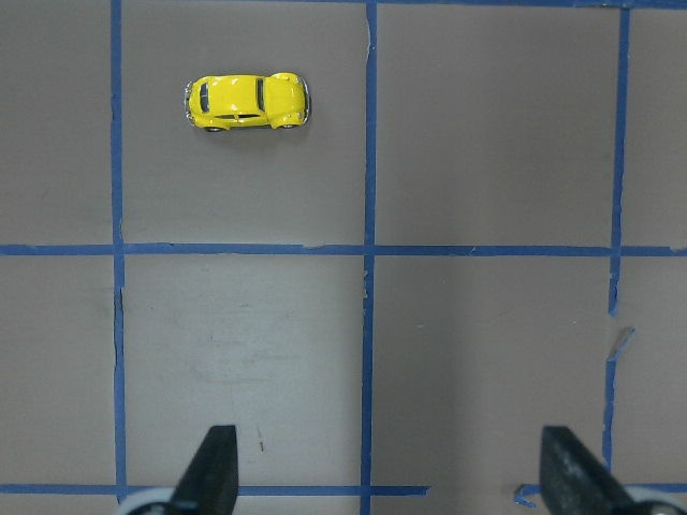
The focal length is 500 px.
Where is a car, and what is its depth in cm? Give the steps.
Location: (220, 102)
Opposite edges: (185, 104), (309, 99)
Span in the image = √((309 − 185)² + (104 − 99)²) = 124 px
Physical span ≈ 11.4 cm
Depth = focal length × physical span / span in the image = 500 × 11.4 / 124 = 46.0 cm
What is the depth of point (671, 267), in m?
0.49
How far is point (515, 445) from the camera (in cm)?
49.6
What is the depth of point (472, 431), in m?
0.49
